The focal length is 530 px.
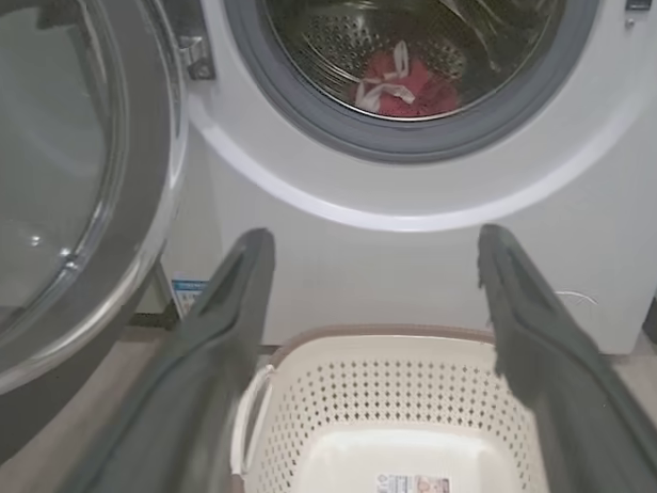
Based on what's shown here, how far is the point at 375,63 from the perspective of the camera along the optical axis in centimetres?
49.6

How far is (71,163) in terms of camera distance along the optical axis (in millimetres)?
395

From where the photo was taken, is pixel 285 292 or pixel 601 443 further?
pixel 285 292

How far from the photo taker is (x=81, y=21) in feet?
1.133

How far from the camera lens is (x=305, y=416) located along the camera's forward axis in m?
0.638

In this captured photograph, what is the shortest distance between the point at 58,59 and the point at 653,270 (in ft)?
2.010

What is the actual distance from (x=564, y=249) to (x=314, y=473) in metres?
0.380

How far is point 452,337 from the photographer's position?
0.580 meters

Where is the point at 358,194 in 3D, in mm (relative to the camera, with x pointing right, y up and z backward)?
(34, 58, -583)

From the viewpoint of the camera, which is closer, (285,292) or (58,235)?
(58,235)

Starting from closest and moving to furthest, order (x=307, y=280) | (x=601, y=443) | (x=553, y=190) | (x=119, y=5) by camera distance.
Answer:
(x=601, y=443)
(x=119, y=5)
(x=553, y=190)
(x=307, y=280)

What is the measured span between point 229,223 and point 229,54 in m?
0.197

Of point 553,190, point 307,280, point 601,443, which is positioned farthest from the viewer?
point 307,280

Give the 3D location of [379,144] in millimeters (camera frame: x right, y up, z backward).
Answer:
(53, 107, -542)

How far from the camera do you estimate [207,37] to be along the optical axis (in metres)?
0.480

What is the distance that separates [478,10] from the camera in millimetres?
440

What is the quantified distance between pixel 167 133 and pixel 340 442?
440 millimetres

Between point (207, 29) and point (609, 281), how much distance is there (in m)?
0.517

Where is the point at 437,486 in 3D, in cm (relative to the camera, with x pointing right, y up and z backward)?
(12.1, -26.2, -60.1)

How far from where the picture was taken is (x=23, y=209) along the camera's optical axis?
37.4cm

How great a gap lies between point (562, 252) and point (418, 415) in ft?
0.850

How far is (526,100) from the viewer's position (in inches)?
18.83

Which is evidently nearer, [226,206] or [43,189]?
[43,189]
